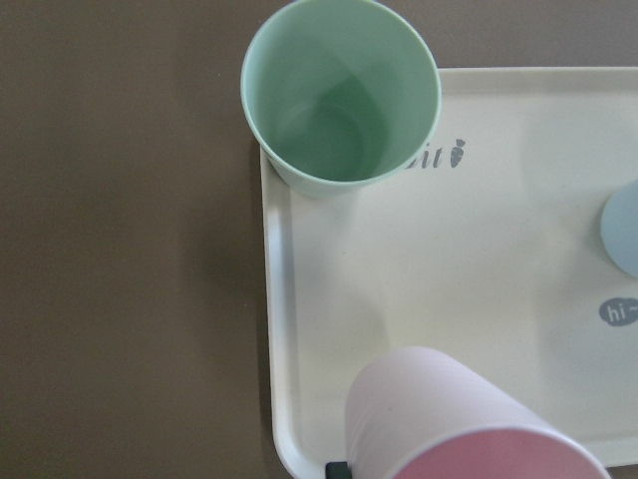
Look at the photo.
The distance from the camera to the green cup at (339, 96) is 252 mm.
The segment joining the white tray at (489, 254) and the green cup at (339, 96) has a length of 123 mm.
